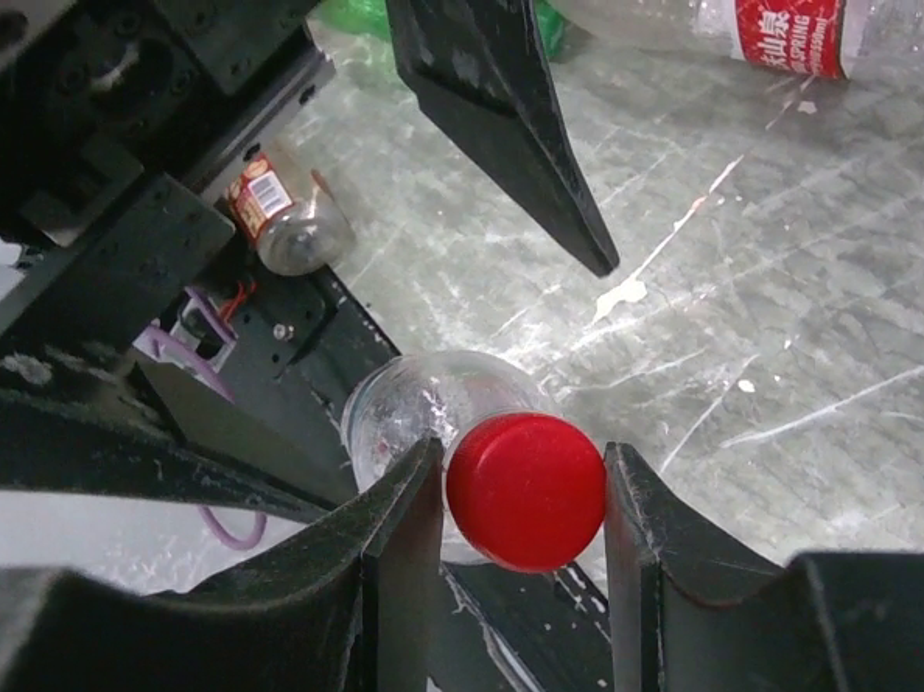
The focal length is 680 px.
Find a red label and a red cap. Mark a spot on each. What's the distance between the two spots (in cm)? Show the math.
Red label: pixel (259, 198), depth ≈ 40.9 cm
Red cap: pixel (525, 478), depth ≈ 13.1 cm
Difference across the image ≈ 21.6 cm
Depth difference = 40.9 − 13.1 = 27.8 cm
Total distance = √(difference across the image² + depth difference²) = √(21.6² + 27.8²) = 35.2 cm
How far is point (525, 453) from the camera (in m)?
0.131
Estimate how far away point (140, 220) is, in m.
0.131
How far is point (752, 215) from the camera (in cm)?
34.3
